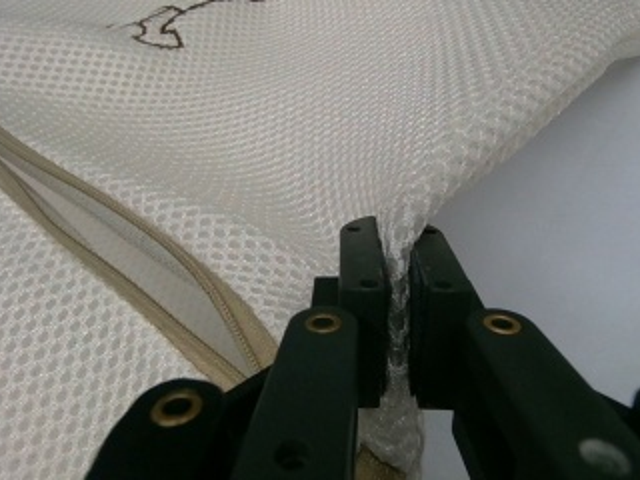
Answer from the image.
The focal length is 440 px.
Prompt: What's the spatial distance between the spot at [61, 437] and the spot at [333, 355], in cm? Digits only.
Response: 7.7

Prompt: Point to the zipper, then give the depth in cm.
Response: [129, 249], 14.4 centimetres

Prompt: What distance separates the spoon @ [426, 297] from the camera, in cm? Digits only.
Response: no spoon in this image

